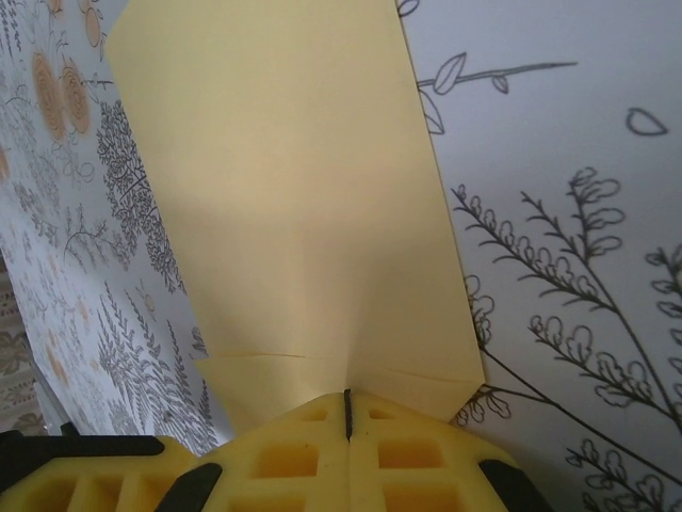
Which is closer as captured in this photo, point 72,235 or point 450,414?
point 450,414

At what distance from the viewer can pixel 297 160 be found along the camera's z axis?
8.6 centimetres

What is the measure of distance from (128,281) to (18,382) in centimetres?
59.5

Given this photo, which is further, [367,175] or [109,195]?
[109,195]

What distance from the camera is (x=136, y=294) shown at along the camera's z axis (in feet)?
0.592

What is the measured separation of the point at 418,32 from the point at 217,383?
0.122m

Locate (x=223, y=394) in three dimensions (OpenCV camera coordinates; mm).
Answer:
(-41, 46, 139)

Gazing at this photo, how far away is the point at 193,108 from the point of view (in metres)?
0.109

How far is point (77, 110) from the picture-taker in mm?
174

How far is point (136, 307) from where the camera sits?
7.29 inches

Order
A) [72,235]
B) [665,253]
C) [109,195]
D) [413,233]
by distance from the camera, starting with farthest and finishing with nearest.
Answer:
[72,235] > [109,195] > [413,233] > [665,253]

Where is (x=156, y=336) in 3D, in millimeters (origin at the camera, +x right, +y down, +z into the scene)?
(-81, 35, 178)

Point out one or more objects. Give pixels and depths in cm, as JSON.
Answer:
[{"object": "paper", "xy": [289, 213], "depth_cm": 9.2}]

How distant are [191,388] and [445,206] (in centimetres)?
13.9

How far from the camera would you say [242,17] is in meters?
0.086

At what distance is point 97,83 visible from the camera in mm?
151

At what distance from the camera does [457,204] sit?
0.064 m

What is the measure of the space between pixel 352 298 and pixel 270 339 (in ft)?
0.120
